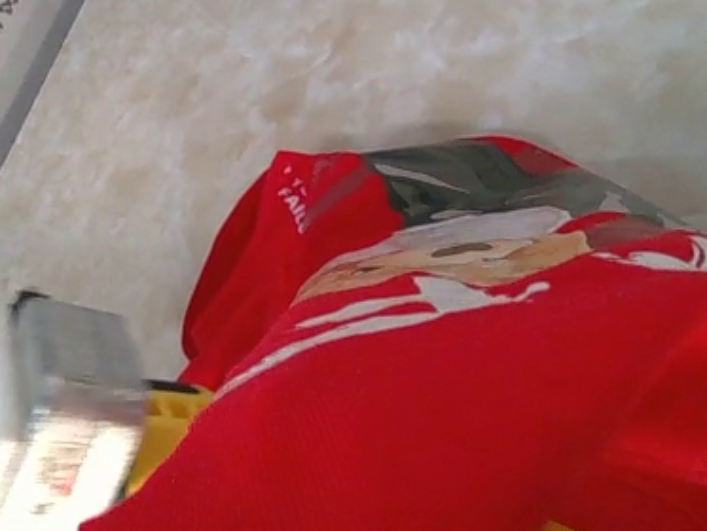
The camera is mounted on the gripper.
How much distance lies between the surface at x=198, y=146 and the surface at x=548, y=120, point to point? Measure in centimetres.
25.7 centimetres.
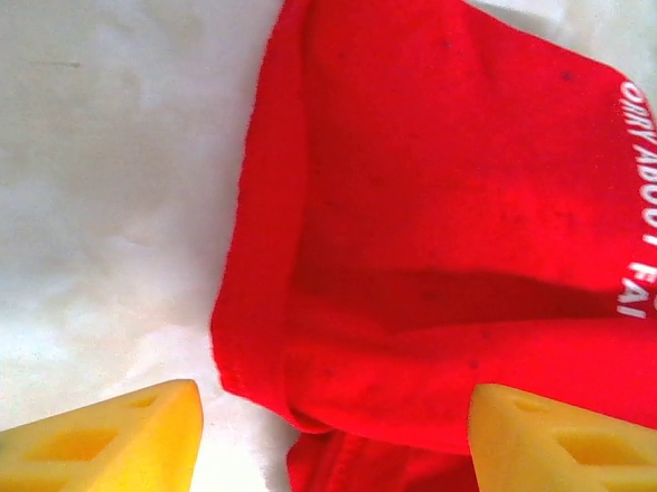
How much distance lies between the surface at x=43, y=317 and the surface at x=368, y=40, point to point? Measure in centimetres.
12.5 centimetres.
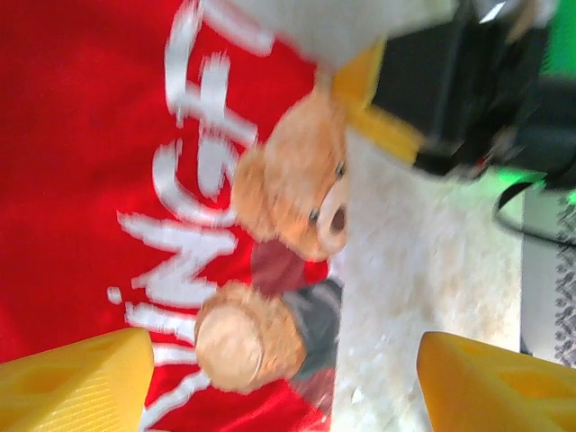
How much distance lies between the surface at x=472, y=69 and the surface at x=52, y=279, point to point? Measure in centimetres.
21.2 centimetres.
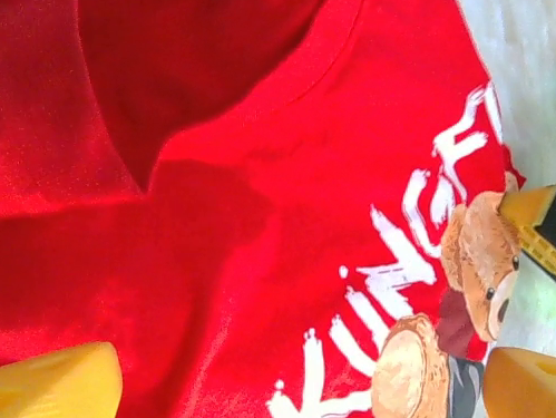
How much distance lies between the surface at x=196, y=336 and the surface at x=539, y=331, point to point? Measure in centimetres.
35.4 centimetres.
